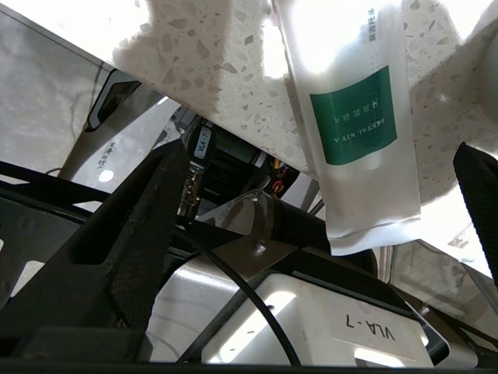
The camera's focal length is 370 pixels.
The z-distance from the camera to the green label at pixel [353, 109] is 11.8 cm.
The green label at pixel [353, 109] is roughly 2.6 cm across.
